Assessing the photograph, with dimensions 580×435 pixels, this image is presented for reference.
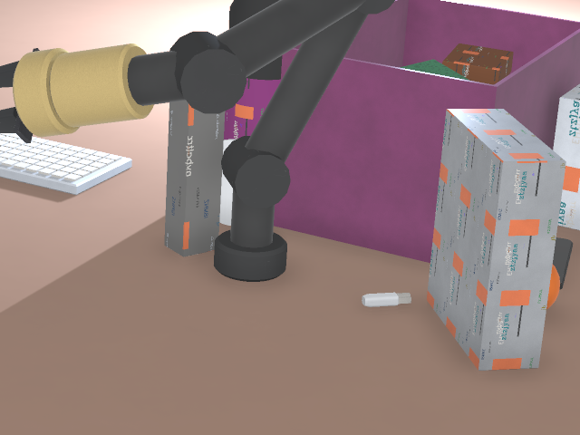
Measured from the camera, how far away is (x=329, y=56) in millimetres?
1580

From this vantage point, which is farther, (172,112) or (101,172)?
(101,172)

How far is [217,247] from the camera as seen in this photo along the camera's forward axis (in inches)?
64.75

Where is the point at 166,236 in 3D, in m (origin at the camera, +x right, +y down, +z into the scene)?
(-0.142, 0.022, 1.712)

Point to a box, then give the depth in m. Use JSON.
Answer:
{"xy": [193, 179], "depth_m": 1.663}

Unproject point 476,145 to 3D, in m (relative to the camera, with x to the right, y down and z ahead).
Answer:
(0.181, -0.070, 1.458)

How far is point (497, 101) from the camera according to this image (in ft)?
5.371

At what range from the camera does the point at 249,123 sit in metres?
1.853

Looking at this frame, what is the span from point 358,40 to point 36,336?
650 mm

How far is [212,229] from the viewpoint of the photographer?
1703 millimetres

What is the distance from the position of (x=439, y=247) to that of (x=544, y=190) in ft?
0.634

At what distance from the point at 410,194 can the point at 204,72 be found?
429 mm

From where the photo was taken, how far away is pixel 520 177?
4.587 feet

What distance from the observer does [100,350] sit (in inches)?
57.30

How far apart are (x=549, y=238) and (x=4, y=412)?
0.534m

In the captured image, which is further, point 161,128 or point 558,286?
point 161,128

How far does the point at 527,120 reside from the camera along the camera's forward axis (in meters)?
1.763
